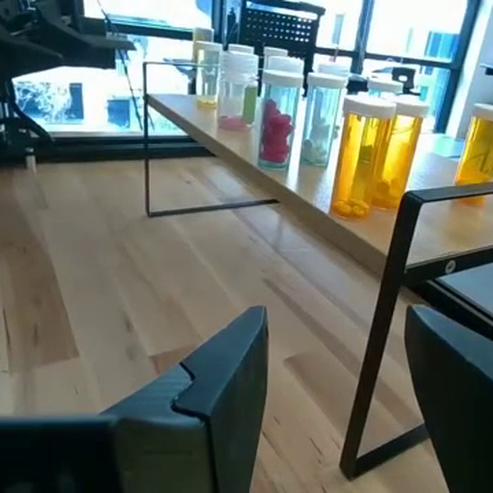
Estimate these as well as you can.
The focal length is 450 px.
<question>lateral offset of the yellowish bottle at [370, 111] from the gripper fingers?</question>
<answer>Right: 0.9 in.</answer>
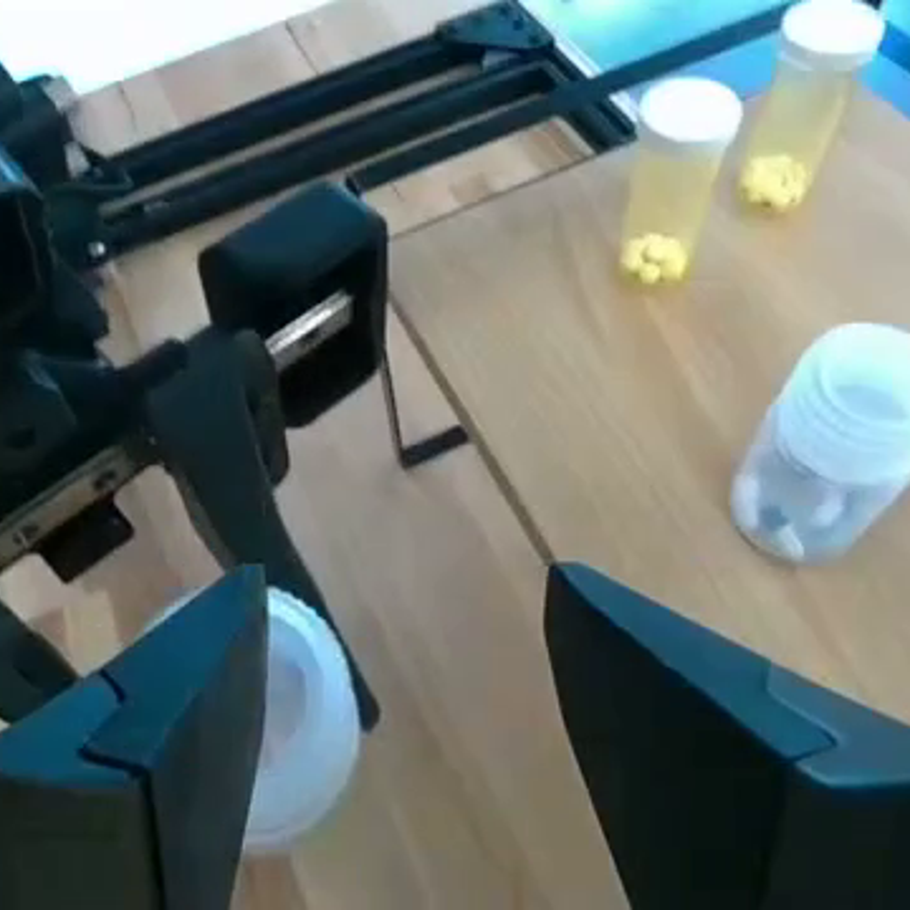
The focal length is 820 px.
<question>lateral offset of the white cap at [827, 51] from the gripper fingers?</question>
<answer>Right: 5.0 in.</answer>
